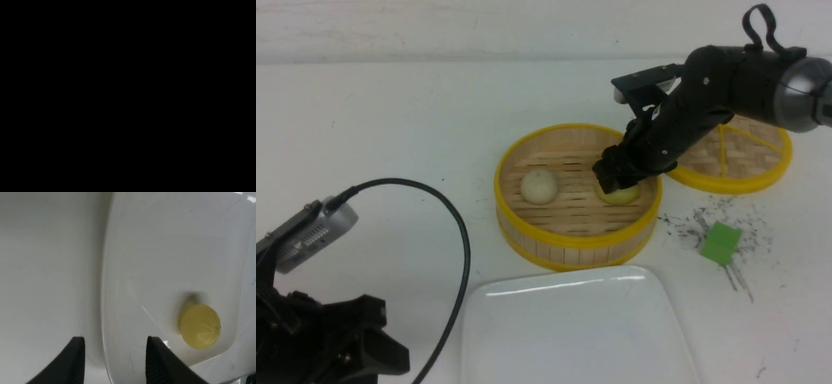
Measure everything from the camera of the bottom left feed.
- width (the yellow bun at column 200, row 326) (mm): 49
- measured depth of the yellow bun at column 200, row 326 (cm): 28.1
